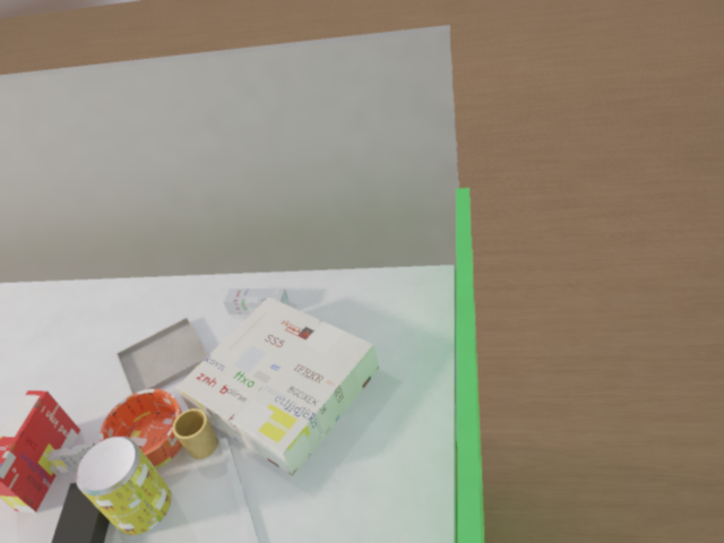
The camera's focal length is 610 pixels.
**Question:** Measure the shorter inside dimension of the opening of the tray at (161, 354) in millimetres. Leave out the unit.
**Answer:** 100

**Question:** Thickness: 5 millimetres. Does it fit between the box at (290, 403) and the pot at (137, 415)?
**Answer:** Yes

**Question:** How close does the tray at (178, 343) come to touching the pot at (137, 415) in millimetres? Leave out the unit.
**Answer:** 32

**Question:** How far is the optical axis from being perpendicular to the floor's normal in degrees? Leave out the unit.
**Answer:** 42

